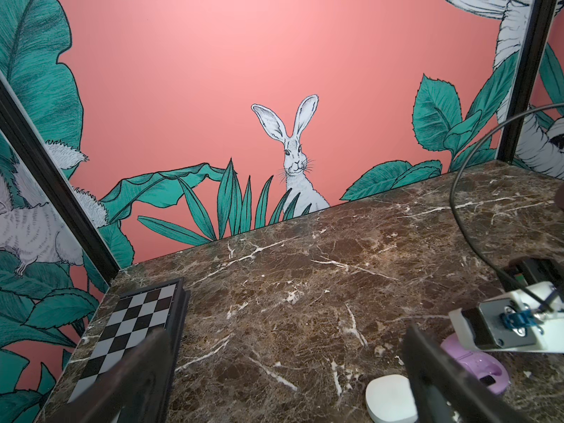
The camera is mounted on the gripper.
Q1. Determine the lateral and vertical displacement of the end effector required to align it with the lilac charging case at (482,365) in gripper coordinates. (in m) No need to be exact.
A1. right: 0.24 and down: 0.20

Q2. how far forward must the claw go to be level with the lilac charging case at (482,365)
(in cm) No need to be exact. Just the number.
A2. 11

